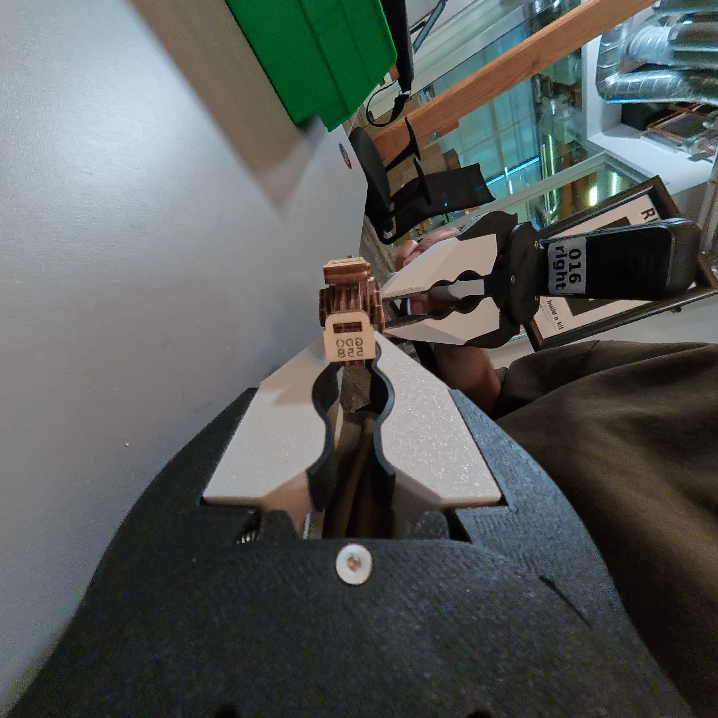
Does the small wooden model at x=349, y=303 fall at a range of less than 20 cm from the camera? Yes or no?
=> Yes
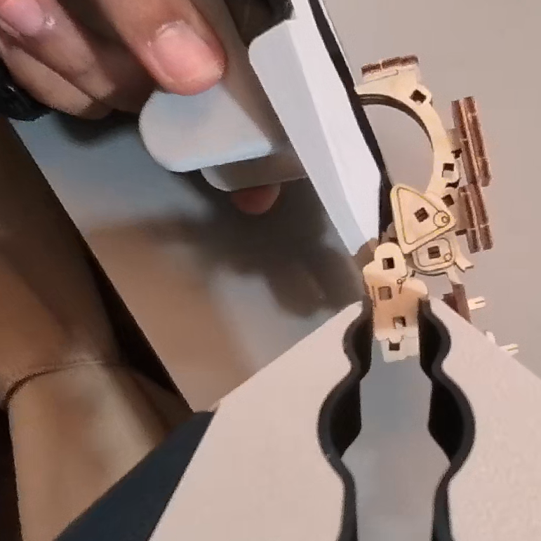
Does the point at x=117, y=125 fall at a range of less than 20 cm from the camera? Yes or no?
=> No
